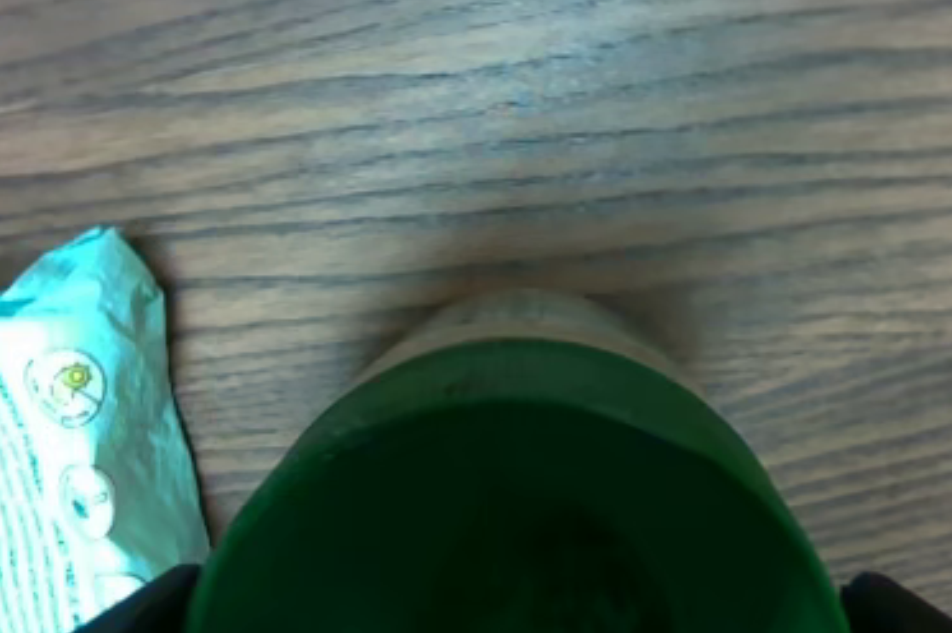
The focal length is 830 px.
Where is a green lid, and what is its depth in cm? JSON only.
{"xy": [511, 588], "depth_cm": 7.2}
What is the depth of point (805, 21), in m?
0.150
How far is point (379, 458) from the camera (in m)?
0.071
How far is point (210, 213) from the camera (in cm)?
15.4
